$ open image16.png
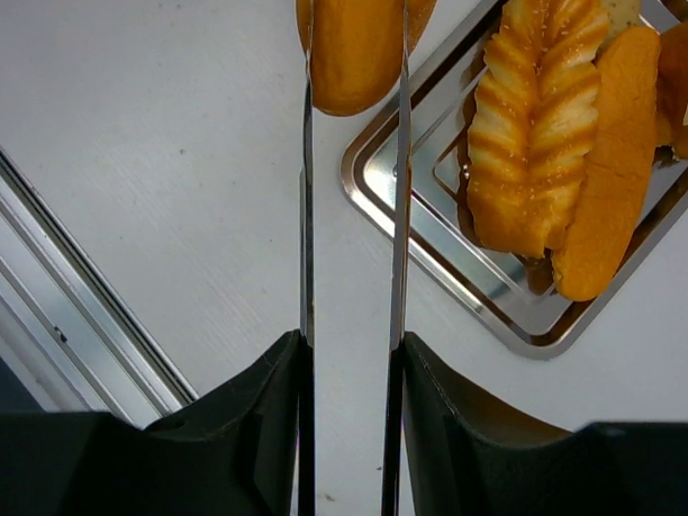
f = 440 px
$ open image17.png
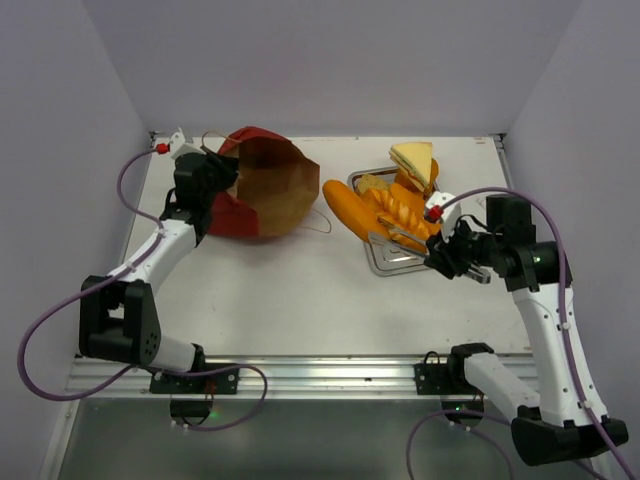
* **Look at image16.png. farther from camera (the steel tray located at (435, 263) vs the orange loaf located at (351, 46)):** the steel tray
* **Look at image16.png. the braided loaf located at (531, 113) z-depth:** 346 mm
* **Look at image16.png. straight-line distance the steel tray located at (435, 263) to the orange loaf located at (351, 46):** 232 mm
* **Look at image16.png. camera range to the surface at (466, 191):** 384 mm
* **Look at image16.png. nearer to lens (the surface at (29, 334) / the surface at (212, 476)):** the surface at (212, 476)
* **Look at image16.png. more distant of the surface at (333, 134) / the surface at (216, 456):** the surface at (333, 134)
